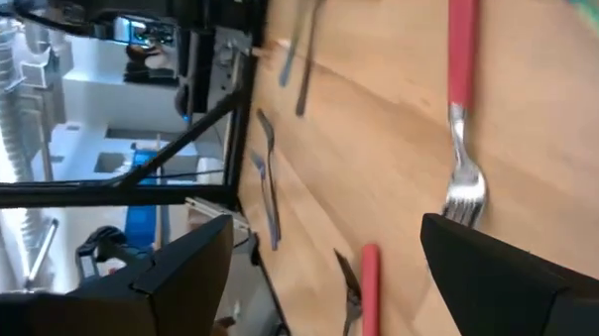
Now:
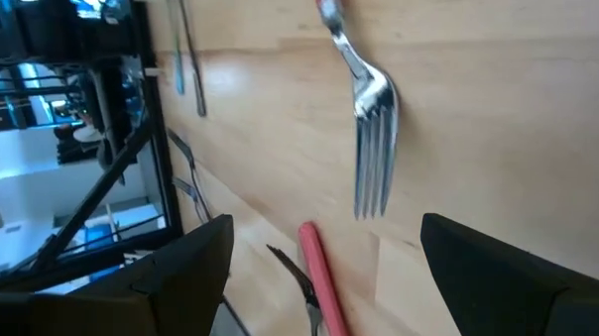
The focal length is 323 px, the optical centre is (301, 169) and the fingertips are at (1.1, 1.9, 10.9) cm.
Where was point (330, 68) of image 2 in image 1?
[438, 146]
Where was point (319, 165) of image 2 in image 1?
[400, 207]
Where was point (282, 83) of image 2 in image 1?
[388, 132]
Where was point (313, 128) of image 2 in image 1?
[406, 179]
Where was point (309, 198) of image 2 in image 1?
[380, 225]
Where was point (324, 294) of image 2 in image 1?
[369, 304]
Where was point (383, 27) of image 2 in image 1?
[494, 144]
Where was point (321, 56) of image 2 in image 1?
[433, 133]
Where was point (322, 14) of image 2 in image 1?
[449, 111]
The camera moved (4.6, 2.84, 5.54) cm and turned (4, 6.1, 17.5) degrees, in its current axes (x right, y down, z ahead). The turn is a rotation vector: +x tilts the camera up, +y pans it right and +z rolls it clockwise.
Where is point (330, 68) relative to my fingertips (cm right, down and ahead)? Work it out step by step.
In image 1: (438, 146)
Lens distortion: small
With the camera's turn undone = (438, 146) rotated by (-4, -6.1, -17.5) degrees = (390, 135)
Parallax in y = 135 − 68 = 67 px
Pixels from centre = 135 − 169 = -34 px
Depth = (focal length × move down − pixels from centre × move ahead) ÷ parallax = (323 × 2.84 − (-34) × 5.54) ÷ 67 = (917.32 − (-188.36)) ÷ 67 = 1105.68 ÷ 67 = 16.5 cm
Right of the camera = (x − centre x) × depth ÷ focal length = (330 − 301) × 16.5 ÷ 323 = 1.5 cm
Down from the camera = (y − centre y) × depth ÷ focal length = (68 − 169) × 16.5 ÷ 323 = -5.2 cm
Offset = (right, down, depth) − fingertips = (1.5, -5.2, 16.5) − (1.1, 1.9, 10.9) = (0.4, -7.1, 5.6) cm
Between the fingers? no
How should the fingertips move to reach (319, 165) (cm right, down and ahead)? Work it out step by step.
In image 1: (400, 207)
Lens distortion: small
With the camera's turn undone = (400, 207) rotated by (-4, -6.1, -17.5) degrees = (375, 202)
Parallax in x = 375 − 319 = 56 px
Pixels from centre = 375 − 301 = 74 px
Depth = (focal length × move right − pixels from centre × move ahead) ÷ parallax = (323 × 4.6 − 74 × 5.54) ÷ 56 = (1485.8 − 409.96) ÷ 56 = 1075.84 ÷ 56 = 19.2 cm
Right of the camera = (x − centre x) × depth ÷ focal length = (319 − 301) × 19.2 ÷ 323 = 1.1 cm
Down from the camera = (y − centre y) × depth ÷ focal length = (165 − 169) × 19.2 ÷ 323 = -0.2 cm
Offset = (right, down, depth) − fingertips = (1.1, -0.2, 19.2) − (1.1, 1.9, 10.9) = (0.0, -2.1, 8.3) cm
Between the fingers? no
